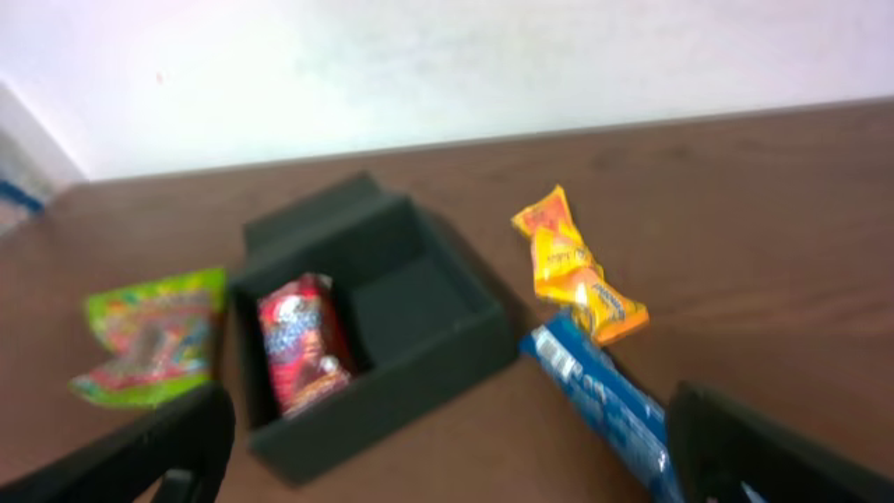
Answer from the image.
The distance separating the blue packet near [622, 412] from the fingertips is twenty-four centimetres.
